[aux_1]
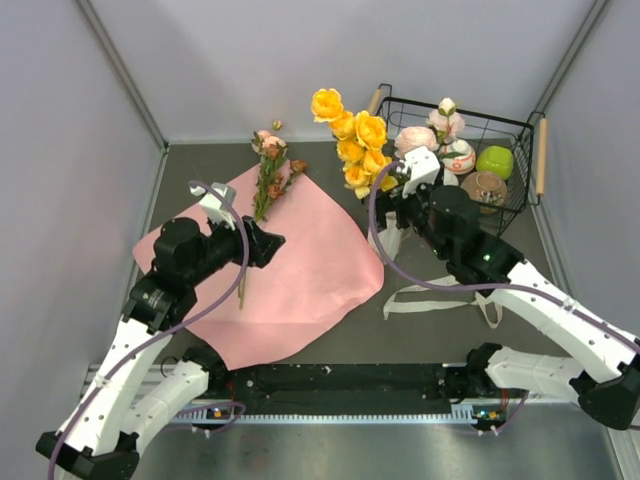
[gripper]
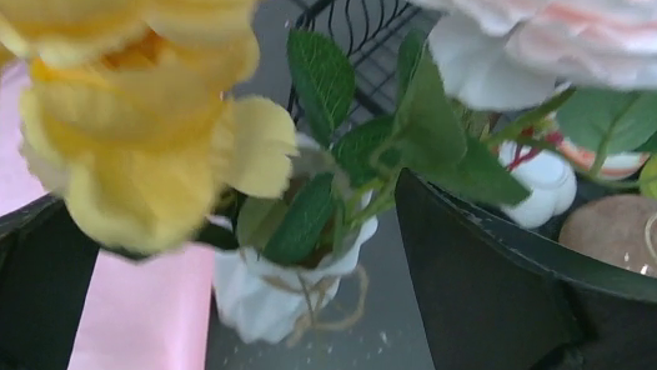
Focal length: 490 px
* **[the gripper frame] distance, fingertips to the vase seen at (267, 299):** 118 millimetres.
